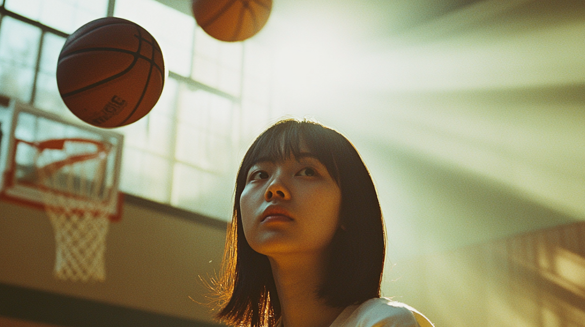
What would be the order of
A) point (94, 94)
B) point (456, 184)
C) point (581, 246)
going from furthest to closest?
point (456, 184) → point (581, 246) → point (94, 94)

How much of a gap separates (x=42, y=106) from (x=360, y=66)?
3906mm

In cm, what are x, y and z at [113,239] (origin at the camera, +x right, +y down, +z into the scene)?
(-159, 67, 574)

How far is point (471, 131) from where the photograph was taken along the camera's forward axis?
264 inches

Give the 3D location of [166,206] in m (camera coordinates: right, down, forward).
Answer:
(-1.20, 0.41, 6.17)

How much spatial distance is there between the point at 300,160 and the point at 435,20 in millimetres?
6237

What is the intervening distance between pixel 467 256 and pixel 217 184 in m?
2.58

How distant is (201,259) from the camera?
6.37 m

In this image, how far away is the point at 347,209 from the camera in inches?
57.7

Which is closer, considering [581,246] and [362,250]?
[362,250]

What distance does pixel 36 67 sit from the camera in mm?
5569

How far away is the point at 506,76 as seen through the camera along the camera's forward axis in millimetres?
6578

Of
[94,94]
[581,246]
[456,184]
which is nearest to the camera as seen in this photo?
[94,94]

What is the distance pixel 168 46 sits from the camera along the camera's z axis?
21.8ft

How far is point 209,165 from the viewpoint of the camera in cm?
662

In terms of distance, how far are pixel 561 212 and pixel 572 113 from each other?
0.91 metres

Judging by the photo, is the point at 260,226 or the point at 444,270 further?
the point at 444,270

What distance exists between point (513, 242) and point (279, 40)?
354 cm

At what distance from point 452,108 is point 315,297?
19.0 ft

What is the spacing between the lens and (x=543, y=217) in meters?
6.00

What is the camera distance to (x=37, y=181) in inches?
184

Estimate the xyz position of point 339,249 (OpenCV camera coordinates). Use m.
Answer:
(0.10, 0.19, 1.45)
